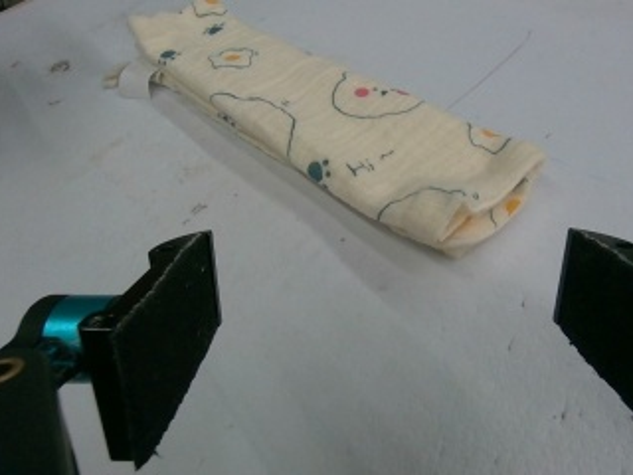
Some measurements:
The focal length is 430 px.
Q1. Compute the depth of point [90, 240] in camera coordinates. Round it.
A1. 24 cm.

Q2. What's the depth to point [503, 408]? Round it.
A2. 14 cm.

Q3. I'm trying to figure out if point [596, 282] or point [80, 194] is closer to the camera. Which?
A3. Point [596, 282].

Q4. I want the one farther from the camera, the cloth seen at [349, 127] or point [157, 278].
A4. The cloth seen at [349, 127].

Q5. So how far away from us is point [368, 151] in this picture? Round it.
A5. 20 cm.

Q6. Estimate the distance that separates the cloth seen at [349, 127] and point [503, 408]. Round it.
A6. 14 cm.

